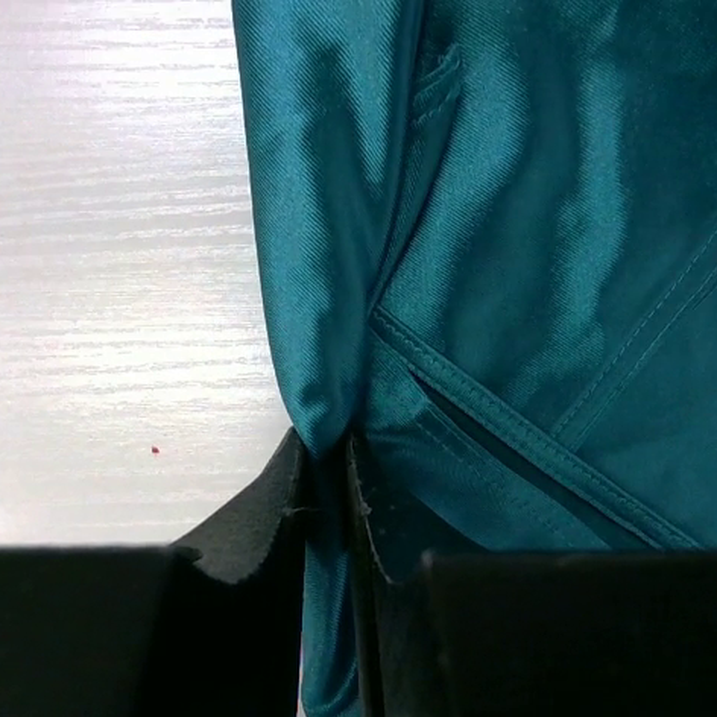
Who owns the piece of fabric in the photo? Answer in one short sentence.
I can't tell from the photo who owns the fabric.
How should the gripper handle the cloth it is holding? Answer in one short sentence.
Keep a firm hold on the folded edge and lift slowly so the cloth doesn't slip or snag.
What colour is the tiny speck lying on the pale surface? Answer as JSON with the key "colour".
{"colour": "red"}
Tell me whether the spot at pixel column 533, row 228 sits left of the fingers. Write 1 for yes and 0 for no.
0
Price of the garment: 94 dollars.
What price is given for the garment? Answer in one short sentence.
The garment's price is 94 dollars.
